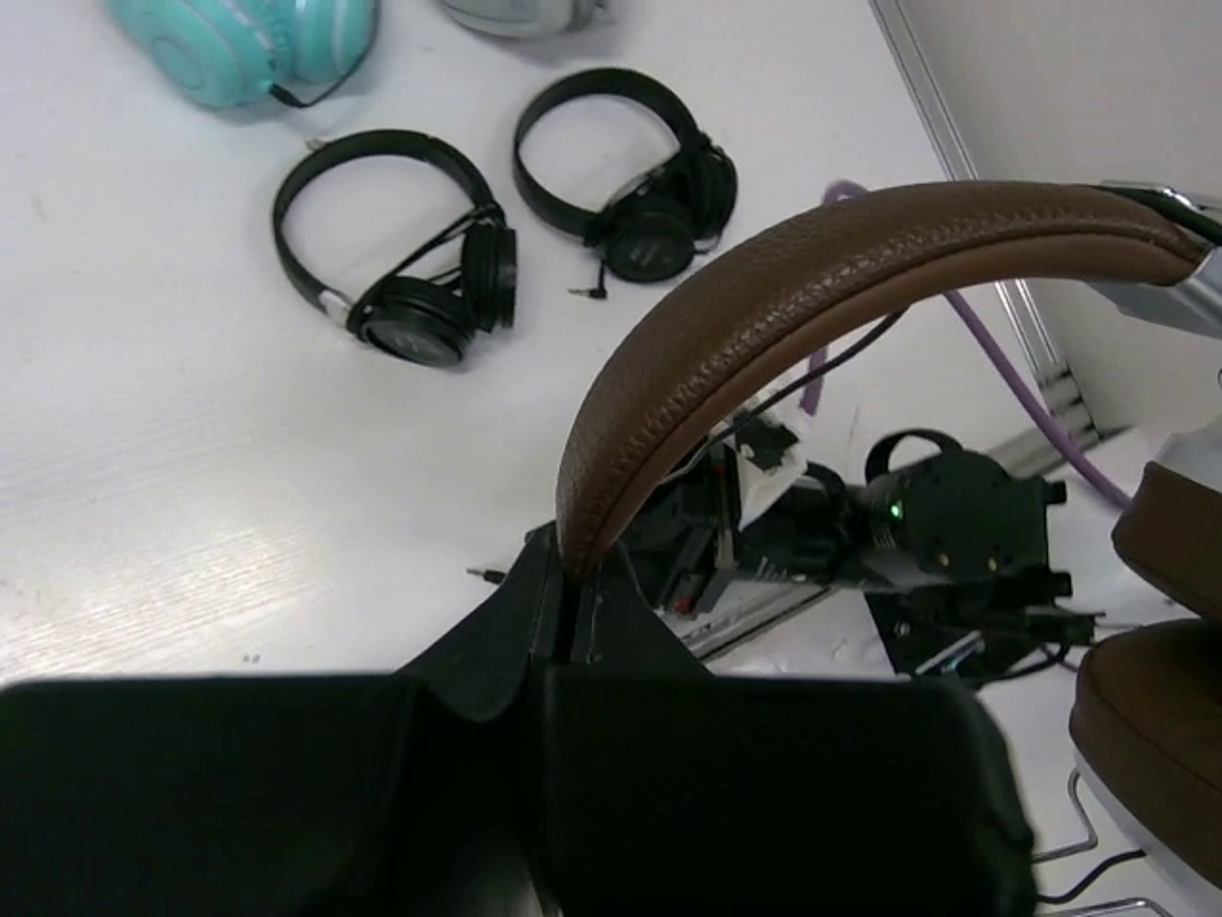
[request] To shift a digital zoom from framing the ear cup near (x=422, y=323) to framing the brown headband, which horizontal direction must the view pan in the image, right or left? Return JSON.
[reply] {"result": "right"}
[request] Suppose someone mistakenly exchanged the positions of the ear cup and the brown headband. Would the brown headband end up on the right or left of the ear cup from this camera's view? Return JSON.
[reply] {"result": "left"}
